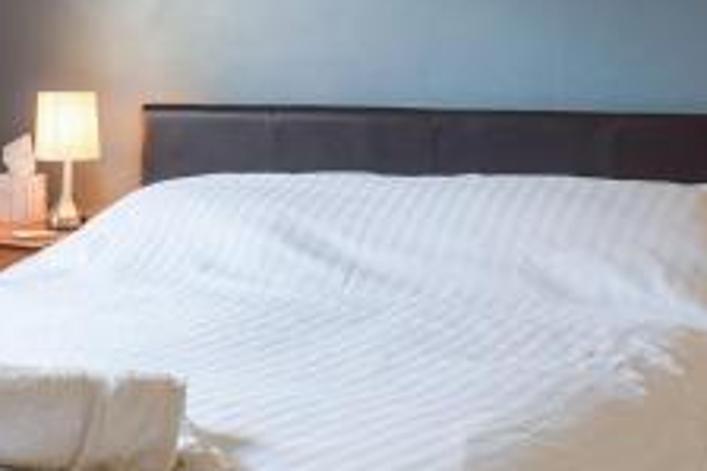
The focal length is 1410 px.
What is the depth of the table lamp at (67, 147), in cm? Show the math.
Opposite edges: (65, 90), (70, 230)
Physical size ≈ 36.2 cm
Size in pixels = √((70 - 65)² + (230 - 90)²) = 140 px
Depth = focal length × physical size / size in pixels = 1410 × 36.2 / 140 = 364.6 cm
